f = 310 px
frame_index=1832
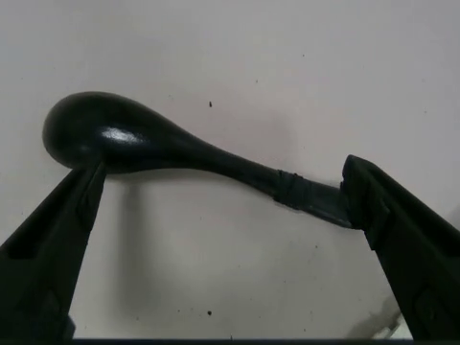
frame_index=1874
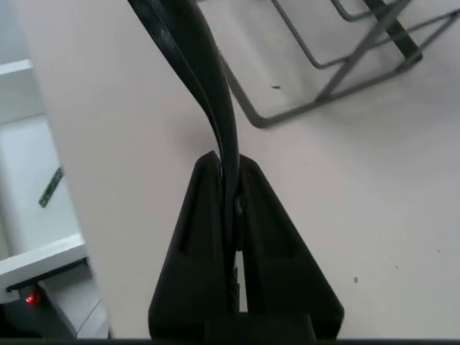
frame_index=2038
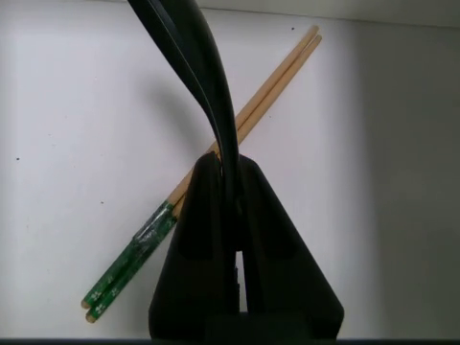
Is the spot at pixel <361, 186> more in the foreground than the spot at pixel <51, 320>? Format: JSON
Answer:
{"estimate": false}
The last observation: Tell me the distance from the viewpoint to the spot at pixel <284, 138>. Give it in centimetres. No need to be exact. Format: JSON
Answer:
{"estimate_cm": 20}
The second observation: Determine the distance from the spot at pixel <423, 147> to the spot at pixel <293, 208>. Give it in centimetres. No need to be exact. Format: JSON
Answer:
{"estimate_cm": 11}
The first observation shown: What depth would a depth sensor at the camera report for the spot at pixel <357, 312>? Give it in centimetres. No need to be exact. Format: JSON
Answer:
{"estimate_cm": 16}
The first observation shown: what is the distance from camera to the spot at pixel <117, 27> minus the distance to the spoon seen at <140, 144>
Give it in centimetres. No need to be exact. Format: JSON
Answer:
{"estimate_cm": 3}
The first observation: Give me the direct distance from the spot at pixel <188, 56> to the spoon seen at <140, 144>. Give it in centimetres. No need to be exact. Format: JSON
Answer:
{"estimate_cm": 7}
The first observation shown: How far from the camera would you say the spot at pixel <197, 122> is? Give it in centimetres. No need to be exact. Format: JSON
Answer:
{"estimate_cm": 17}
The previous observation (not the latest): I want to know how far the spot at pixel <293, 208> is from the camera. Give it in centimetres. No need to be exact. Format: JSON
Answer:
{"estimate_cm": 20}
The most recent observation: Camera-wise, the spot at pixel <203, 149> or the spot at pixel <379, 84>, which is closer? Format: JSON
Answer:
{"estimate": "spot at pixel <203, 149>"}
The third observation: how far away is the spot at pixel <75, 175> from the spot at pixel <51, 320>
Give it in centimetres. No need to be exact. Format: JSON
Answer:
{"estimate_cm": 8}
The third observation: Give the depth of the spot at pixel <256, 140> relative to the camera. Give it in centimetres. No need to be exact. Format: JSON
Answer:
{"estimate_cm": 20}
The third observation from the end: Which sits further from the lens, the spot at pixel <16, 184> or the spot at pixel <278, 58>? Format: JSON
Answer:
{"estimate": "spot at pixel <278, 58>"}
